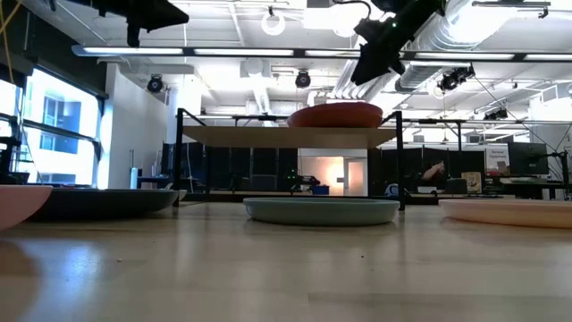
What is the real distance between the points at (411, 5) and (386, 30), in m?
0.06
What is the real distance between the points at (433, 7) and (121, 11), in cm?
57.3
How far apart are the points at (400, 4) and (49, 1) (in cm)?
62.7
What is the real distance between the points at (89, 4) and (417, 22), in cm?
59.4
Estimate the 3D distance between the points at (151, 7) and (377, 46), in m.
0.42
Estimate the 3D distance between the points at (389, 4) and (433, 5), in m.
0.09
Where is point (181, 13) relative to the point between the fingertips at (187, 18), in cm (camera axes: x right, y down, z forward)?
-0.6, -0.2, -1.3
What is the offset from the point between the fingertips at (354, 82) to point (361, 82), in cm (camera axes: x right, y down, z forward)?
1.6, 0.1, -0.2
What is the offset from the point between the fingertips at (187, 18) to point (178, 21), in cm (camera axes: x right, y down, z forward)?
-1.3, 1.1, -1.2
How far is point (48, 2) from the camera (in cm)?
45.1
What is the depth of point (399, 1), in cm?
60.2
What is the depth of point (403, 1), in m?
0.61
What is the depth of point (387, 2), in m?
0.62
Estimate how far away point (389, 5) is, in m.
0.62
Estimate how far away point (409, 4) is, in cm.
57.7
